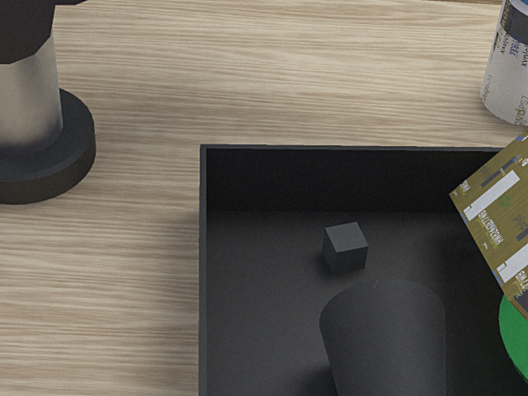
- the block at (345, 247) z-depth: 0.857 m
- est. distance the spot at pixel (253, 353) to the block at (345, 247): 0.114 m
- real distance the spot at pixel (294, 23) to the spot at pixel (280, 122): 0.155 m
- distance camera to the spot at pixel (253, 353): 0.814 m
